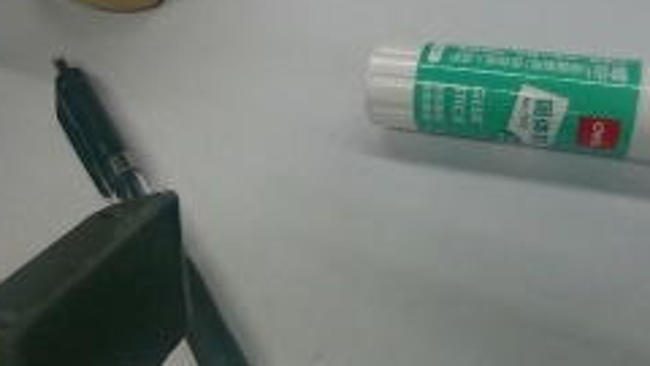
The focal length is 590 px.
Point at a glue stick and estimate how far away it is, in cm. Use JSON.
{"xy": [632, 109], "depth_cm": 14.0}
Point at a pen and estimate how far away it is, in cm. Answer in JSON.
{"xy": [82, 112], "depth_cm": 19.2}
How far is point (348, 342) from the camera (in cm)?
15.5
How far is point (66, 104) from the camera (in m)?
0.196
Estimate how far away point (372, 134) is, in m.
0.178
